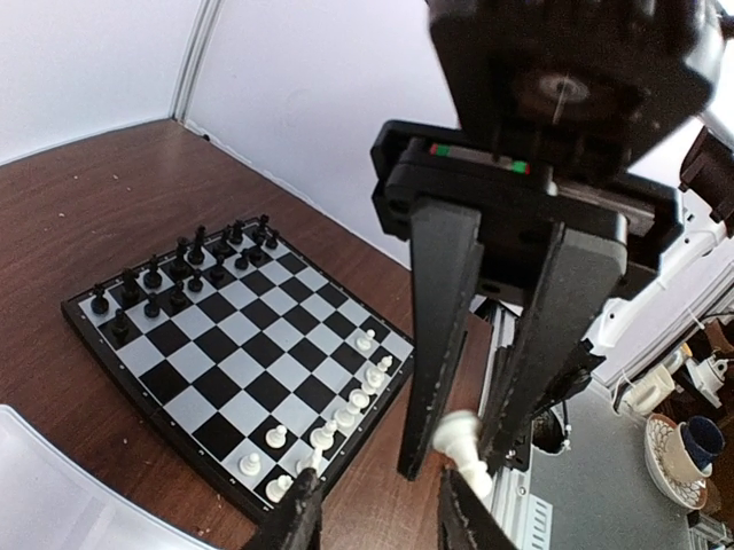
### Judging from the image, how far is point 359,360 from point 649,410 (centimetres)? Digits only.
60.4

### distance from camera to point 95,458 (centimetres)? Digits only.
21.4

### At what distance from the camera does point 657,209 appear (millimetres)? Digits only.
93

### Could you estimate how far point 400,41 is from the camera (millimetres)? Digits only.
502

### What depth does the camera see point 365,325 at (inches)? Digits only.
17.2

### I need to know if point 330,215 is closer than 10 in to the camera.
nope

